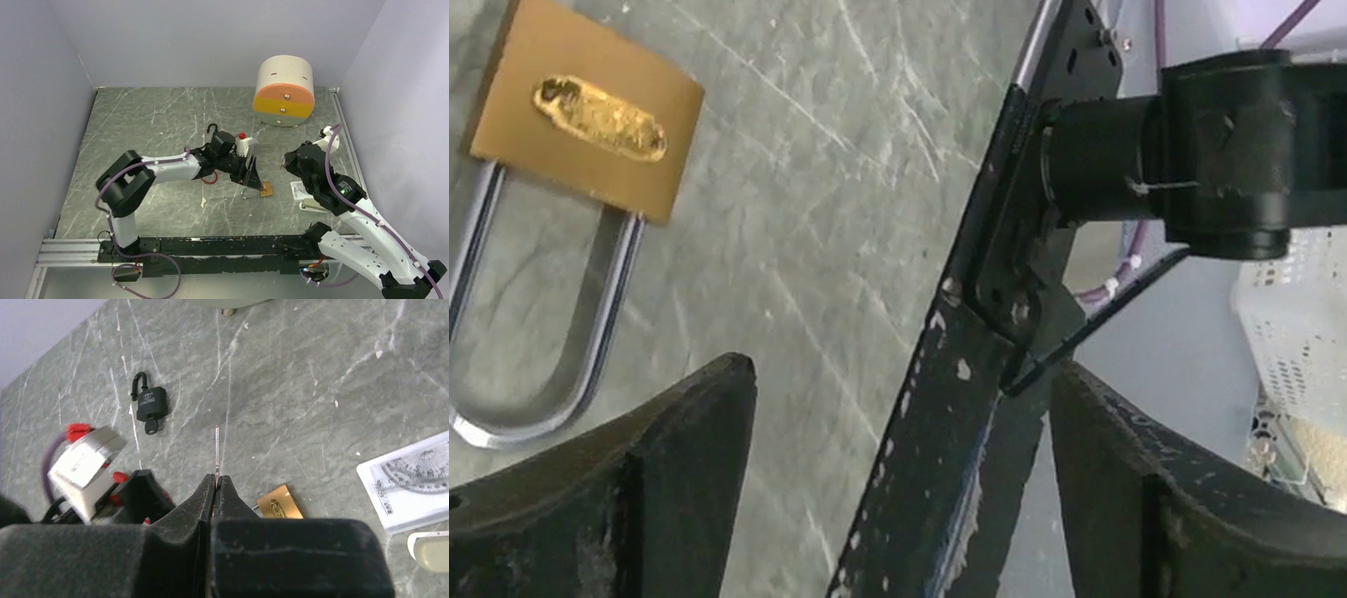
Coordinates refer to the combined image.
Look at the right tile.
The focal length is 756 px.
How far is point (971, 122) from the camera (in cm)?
36.1
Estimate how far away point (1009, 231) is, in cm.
37.2
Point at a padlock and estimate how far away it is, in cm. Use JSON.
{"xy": [584, 108], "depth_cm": 20.0}
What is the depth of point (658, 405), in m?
0.11
